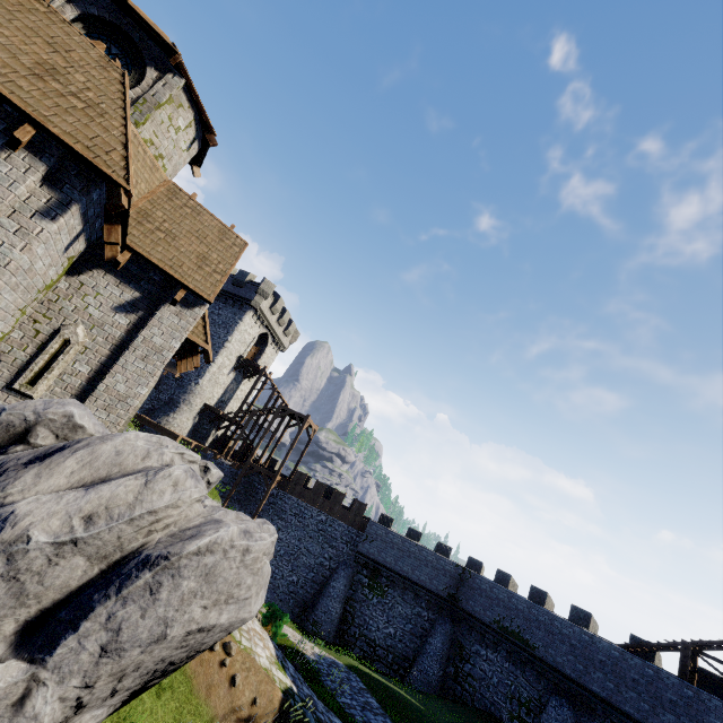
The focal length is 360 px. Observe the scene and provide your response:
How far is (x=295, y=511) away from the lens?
31562 millimetres

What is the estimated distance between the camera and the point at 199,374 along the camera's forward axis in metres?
34.1

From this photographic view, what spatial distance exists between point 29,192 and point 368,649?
32587 millimetres

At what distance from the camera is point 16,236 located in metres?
6.21

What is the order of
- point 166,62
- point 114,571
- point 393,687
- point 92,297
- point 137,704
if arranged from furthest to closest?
1. point 393,687
2. point 166,62
3. point 92,297
4. point 137,704
5. point 114,571

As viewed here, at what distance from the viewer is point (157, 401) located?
109ft

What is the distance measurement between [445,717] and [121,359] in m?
23.3

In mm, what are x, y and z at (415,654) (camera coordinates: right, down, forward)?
(3941, 21528, 26547)

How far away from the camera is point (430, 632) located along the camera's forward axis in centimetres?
2662

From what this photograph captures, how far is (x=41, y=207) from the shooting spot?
6414 millimetres

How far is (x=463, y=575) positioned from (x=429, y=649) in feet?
17.7

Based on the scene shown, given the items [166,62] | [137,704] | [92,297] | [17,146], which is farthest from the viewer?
[166,62]

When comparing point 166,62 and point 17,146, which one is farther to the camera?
point 166,62

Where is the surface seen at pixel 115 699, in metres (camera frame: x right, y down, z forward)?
(-3.66, 5.05, 5.39)

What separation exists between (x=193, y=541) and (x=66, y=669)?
5.95 ft

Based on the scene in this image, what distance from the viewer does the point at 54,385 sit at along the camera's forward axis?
8.70m

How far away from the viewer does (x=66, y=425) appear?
5.79m

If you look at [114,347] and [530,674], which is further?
[530,674]

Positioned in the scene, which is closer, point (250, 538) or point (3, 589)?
point (3, 589)

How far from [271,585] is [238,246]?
91.6ft

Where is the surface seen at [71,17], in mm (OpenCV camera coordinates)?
(-7984, -9478, 9961)

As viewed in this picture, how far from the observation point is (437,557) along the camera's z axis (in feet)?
93.8

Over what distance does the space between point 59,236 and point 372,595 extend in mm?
30572
